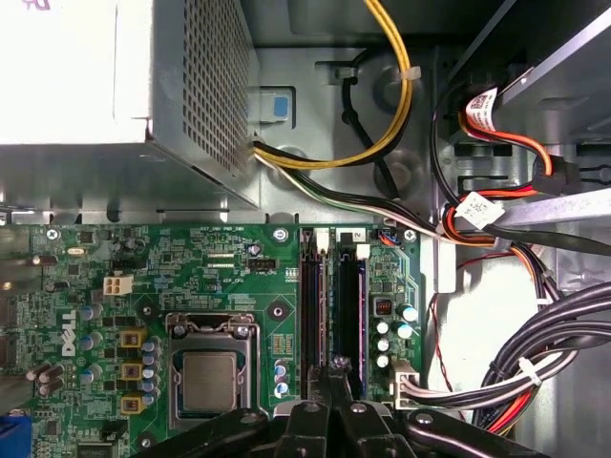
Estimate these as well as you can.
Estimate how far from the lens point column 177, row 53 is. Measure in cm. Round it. 9
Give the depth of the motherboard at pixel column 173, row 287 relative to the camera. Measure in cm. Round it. 22
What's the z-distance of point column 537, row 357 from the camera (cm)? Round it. 16
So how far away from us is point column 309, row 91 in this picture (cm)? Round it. 23
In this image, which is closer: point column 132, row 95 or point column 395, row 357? point column 132, row 95
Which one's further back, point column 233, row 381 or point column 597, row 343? point column 233, row 381
